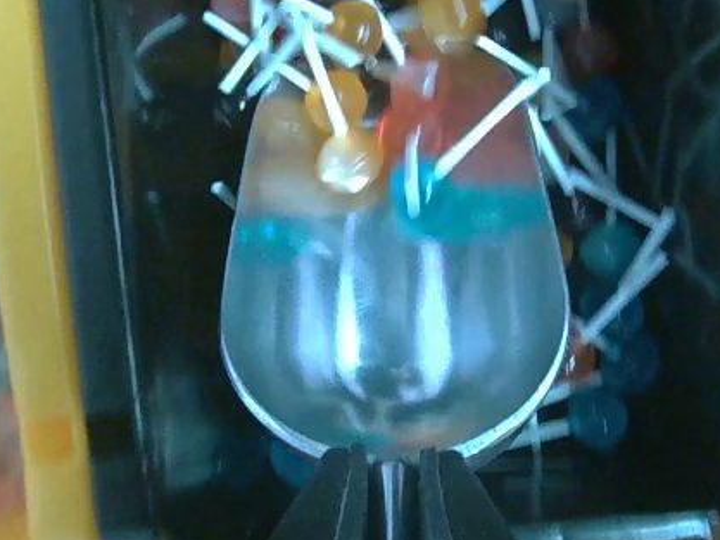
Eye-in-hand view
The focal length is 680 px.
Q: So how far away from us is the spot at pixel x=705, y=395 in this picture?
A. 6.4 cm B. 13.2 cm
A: B
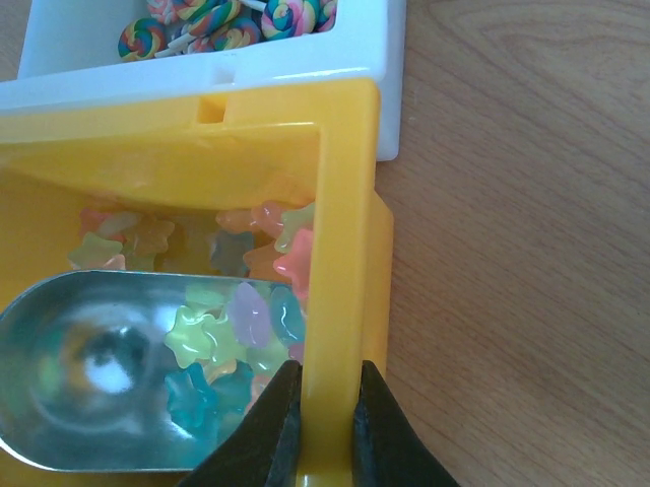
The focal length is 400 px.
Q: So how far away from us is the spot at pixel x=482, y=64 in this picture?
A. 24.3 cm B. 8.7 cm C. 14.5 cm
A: C
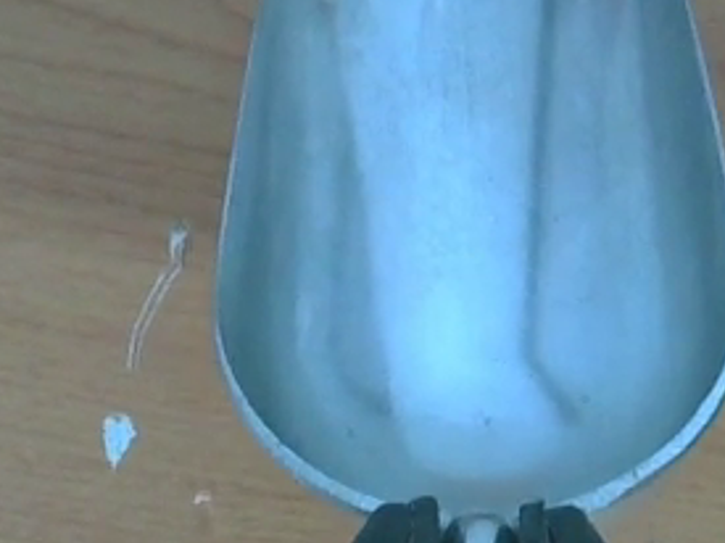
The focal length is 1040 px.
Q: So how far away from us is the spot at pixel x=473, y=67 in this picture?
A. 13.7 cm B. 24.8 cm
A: A
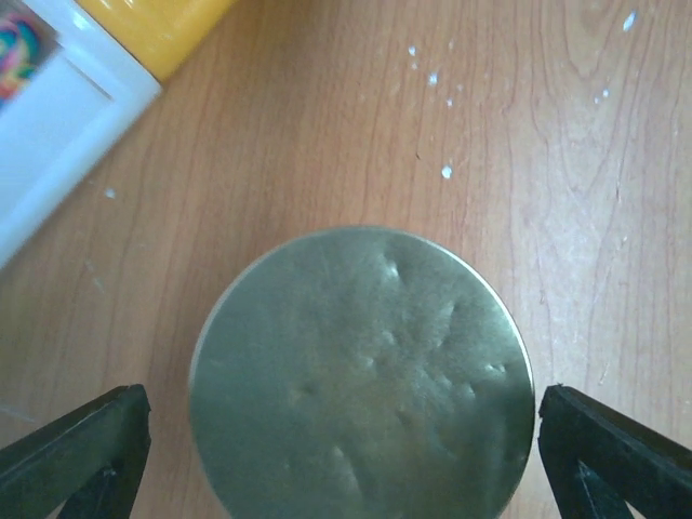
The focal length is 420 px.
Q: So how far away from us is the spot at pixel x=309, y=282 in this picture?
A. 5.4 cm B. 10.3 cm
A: B
